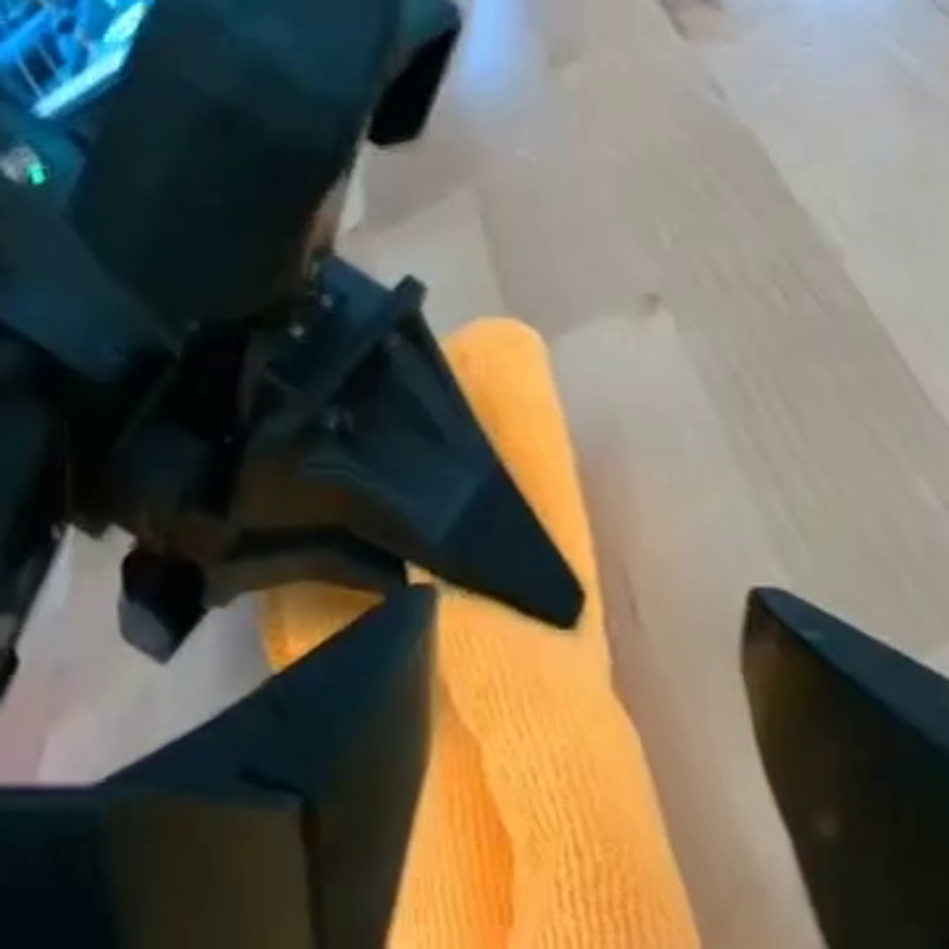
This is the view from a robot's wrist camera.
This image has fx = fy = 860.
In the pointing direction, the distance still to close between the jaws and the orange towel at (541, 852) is 1.3 inches.
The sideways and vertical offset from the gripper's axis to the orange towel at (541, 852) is 0.3 inches left and 2.7 inches down.
